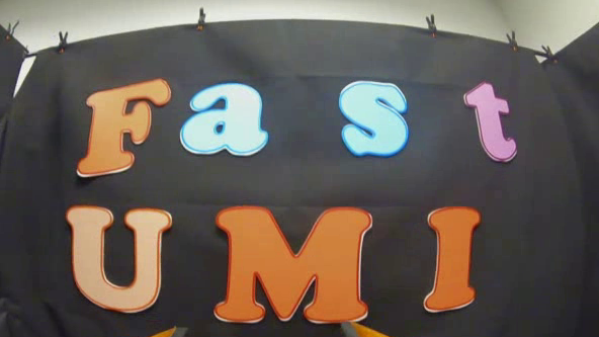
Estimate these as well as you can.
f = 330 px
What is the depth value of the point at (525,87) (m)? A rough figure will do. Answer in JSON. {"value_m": 0.77}
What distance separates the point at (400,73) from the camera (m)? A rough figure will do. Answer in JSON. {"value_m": 0.73}
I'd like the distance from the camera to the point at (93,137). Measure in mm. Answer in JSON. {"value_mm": 654}
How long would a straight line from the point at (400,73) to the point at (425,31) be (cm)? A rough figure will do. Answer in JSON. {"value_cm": 21}
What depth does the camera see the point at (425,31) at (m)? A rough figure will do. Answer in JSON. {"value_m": 0.79}
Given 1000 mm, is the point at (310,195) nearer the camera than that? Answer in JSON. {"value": true}
